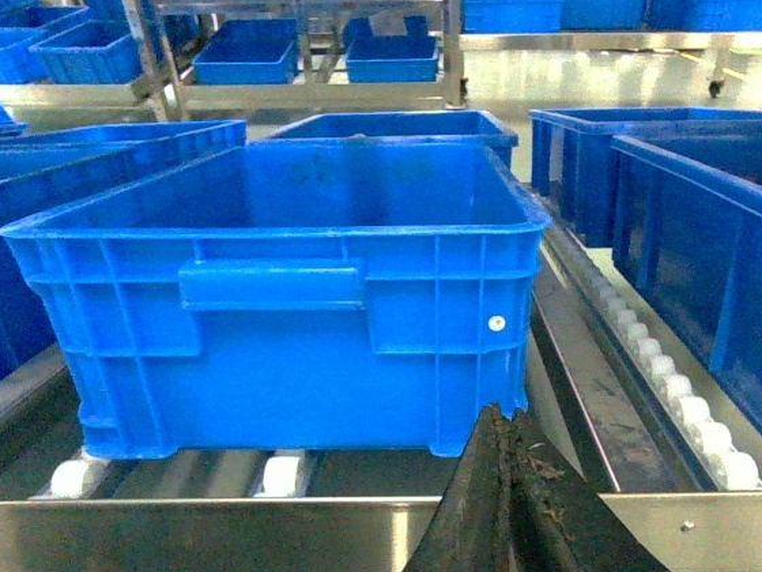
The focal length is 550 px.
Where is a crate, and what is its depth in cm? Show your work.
Pixel: (289, 297)
Edges: (43, 300), (531, 295)
Apparent size = sqrt((531 - 43)**2 + (300 - 295)**2) = 488 px
True size ~ 29.1 cm
Distance = focal length * true size / apparent size = 550 * 29.1 / 488 = 32.8 cm
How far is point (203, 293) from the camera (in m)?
0.302
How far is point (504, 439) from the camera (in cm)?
8.8
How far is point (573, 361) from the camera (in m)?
0.458
